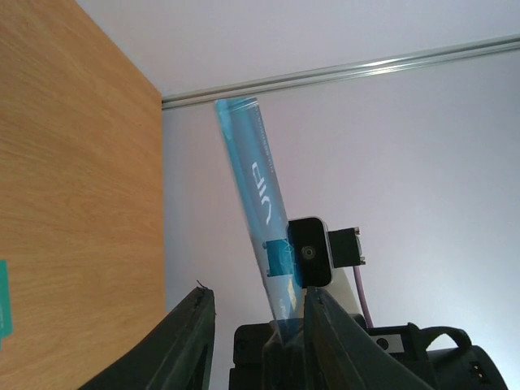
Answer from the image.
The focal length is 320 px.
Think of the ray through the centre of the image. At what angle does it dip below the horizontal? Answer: 8 degrees
